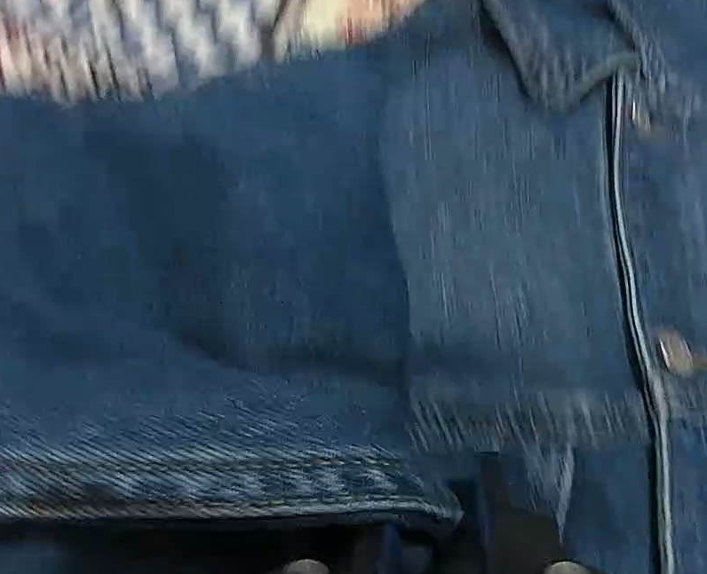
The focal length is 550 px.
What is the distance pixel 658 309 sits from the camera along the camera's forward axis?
17.7 cm

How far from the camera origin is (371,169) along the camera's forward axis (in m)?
0.185

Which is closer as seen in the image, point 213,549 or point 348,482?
point 348,482

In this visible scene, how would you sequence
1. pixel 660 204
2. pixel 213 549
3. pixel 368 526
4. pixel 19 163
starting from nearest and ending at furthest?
1. pixel 368 526
2. pixel 213 549
3. pixel 19 163
4. pixel 660 204

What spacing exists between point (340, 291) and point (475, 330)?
1.67 inches

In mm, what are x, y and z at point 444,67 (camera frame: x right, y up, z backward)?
(35, 90, -210)

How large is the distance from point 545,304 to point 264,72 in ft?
0.432

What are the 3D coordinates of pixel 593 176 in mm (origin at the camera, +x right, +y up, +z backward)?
(91, 44, -194)

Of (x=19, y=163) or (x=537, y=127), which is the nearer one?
(x=19, y=163)

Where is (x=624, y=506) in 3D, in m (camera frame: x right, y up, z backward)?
(0.080, -0.066, -0.140)

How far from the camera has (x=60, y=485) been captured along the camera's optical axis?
9.1 cm

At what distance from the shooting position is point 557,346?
0.163m

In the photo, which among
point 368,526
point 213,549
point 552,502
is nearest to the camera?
point 368,526

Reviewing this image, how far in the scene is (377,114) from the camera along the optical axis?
19.8 centimetres

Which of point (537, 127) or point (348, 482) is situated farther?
point (537, 127)

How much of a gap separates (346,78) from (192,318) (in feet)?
0.360

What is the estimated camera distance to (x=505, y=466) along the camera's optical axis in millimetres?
146

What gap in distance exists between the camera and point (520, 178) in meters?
0.190

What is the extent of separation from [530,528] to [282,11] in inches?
10.01

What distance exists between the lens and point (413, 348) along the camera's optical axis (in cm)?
16.0

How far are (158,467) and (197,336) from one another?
2.37 inches

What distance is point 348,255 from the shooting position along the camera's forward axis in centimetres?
16.7

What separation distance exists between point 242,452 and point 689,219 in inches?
7.85
